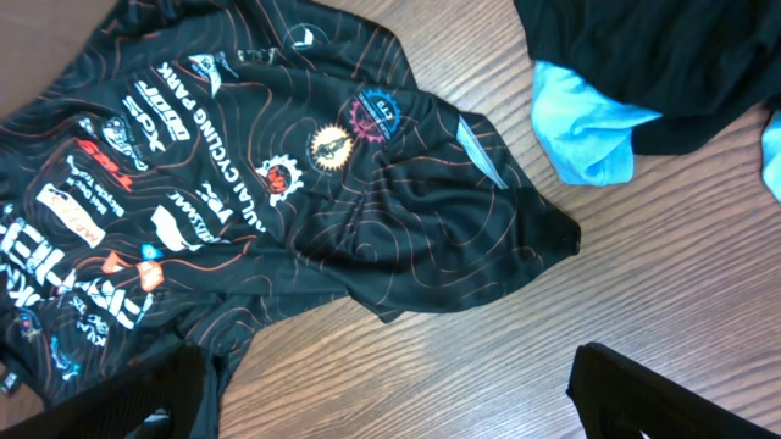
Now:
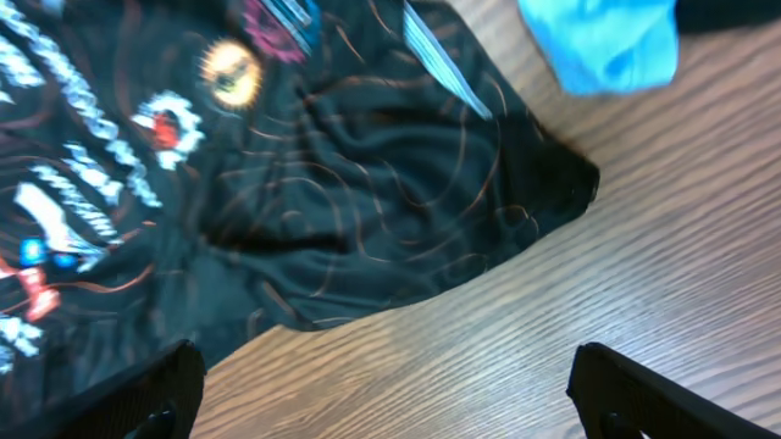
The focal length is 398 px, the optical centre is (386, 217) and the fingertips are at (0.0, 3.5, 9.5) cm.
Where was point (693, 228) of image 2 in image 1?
[650, 282]
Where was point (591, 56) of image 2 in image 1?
[577, 161]
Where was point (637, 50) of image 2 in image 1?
[607, 160]
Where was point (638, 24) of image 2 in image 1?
[607, 145]
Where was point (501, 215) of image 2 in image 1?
[517, 253]
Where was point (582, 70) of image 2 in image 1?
[572, 169]
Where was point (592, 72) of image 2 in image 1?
[578, 171]
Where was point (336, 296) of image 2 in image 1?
[393, 305]
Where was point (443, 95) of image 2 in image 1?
[478, 175]
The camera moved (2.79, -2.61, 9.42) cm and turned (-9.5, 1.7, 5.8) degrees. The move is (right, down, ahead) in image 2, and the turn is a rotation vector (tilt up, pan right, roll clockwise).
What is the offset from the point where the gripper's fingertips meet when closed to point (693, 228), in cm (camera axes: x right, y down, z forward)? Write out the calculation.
In image 1: (650, 282)
Lens distortion: small
With the camera's turn undone = (650, 282) rotated by (9.5, -1.7, -5.8) degrees = (633, 189)
Disparity in x = 633 - 693 = -60 px
Pixels from centre = 633 - 386 = 247 px
Depth = (focal length × move right - pixels from centre × move ahead) / disparity = (398 × 2.79 - 247 × 9.42) / (-60) = (1110.42 - 2326.74) / (-60) = -1216.32 / (-60) = 20.3 cm
Right of the camera ≈ 15.9 cm
Down from the camera ≈ 0.6 cm
From the fingertips = (right, down, depth) - fingertips = (15.9, 0.6, 20.3) - (0.0, 3.5, 9.5) = (15.9, -2.9, 10.8) cm
Would the fingertips close on that exact spot? no
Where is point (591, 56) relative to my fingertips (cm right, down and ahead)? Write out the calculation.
In image 1: (577, 161)
Lens distortion: small
With the camera's turn undone = (577, 161) rotated by (9.5, -1.7, -5.8) degrees = (560, 73)
Disparity in x = 560 - 591 = -31 px
Pixels from centre = 560 - 386 = 174 px
Depth = (focal length × move right - pixels from centre × move ahead) / disparity = (398 × 2.79 - 174 × 9.42) / (-31) = (1110.42 - 1639.08) / (-31) = -528.66 / (-31) = 17.1 cm
Right of the camera = (x - centre x) × depth / focal length = (591 - 386) × 17.1 / 398 = 8.8 cm
Down from the camera = (y - centre y) × depth / focal length = (56 - 217) × 17.1 / 398 = -6.9 cm
From the fingertips = (right, down, depth) - fingertips = (8.8, -6.9, 17.1) - (0.0, 3.5, 9.5) = (8.8, -10.4, 7.6) cm
Would the fingertips close on that exact spot? no
